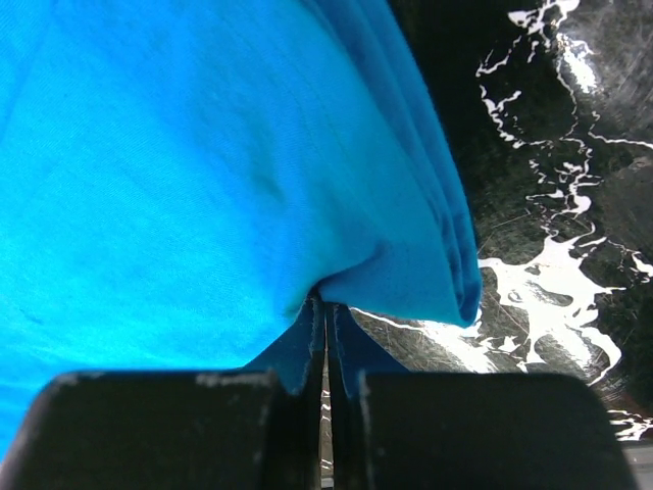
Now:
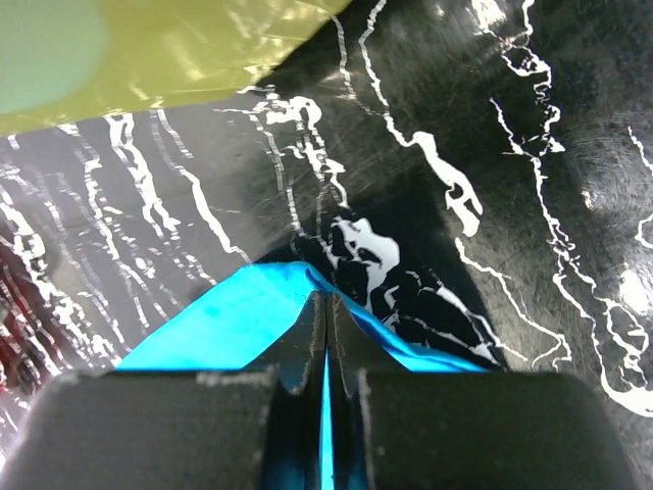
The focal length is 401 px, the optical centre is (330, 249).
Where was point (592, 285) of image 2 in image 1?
out of view
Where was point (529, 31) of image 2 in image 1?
out of view
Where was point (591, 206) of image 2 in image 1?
out of view
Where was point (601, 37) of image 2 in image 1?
out of view
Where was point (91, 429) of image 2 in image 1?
on the gripper
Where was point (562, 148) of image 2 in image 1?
out of view
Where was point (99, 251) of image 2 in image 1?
out of view
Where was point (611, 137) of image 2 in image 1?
out of view
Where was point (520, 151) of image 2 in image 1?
out of view
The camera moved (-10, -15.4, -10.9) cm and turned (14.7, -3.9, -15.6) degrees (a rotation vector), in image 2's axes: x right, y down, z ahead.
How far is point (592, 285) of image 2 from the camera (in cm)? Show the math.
Same point in image 1: out of view, so can't triangulate
Depth ≈ 16.4 cm
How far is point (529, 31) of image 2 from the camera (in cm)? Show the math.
Same point in image 1: out of view, so can't triangulate
Depth ≈ 14.6 cm
